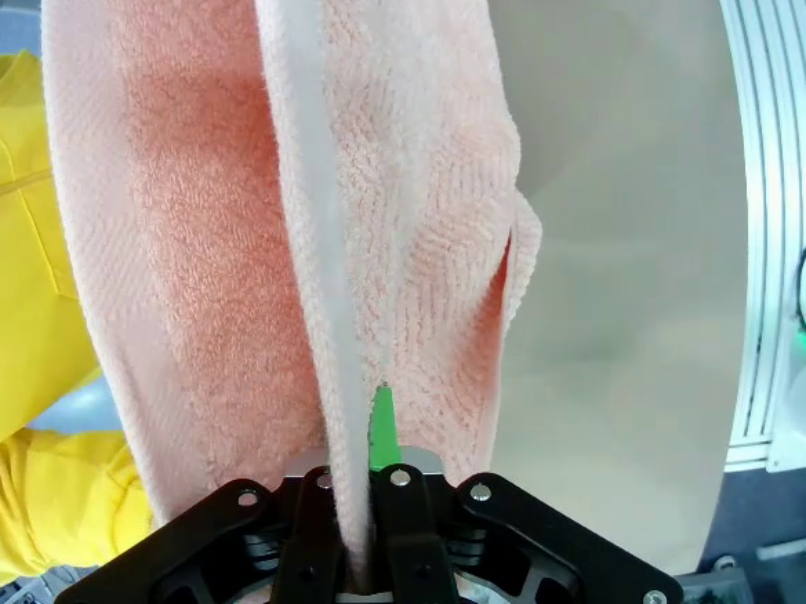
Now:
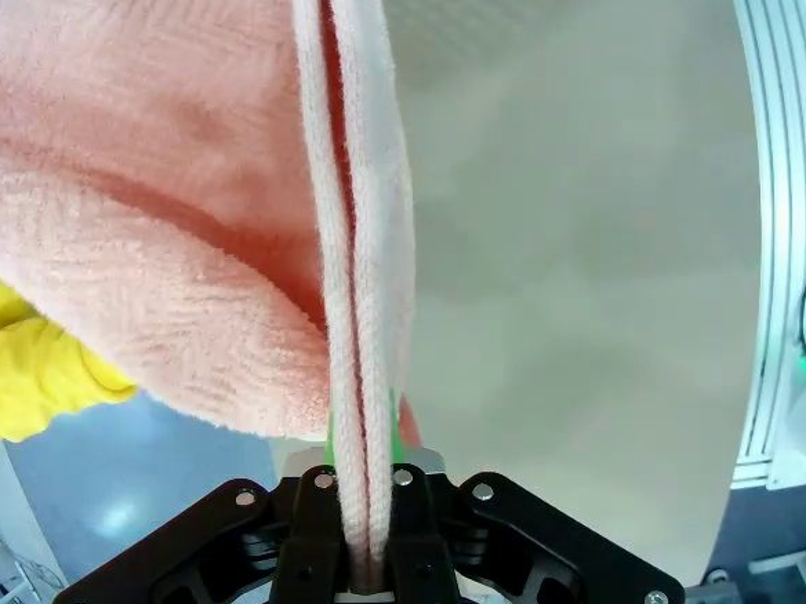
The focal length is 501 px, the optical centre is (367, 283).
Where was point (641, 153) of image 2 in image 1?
[613, 117]
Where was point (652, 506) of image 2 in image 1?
[641, 489]
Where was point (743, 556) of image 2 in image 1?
[749, 541]
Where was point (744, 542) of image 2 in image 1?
[749, 527]
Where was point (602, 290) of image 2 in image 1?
[577, 261]
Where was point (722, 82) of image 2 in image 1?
[698, 41]
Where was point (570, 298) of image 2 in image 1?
[544, 270]
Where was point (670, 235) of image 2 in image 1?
[647, 201]
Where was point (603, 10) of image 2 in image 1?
out of view
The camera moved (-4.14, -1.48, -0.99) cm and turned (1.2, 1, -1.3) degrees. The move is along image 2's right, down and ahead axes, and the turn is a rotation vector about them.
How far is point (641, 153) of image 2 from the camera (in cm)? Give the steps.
In image 1: (613, 117)
Lens distortion: too large to triangulate
Depth ≈ 43.0 cm
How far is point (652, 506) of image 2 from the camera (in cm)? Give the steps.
In image 1: (641, 489)
Lens distortion: too large to triangulate
Depth ≈ 49.9 cm
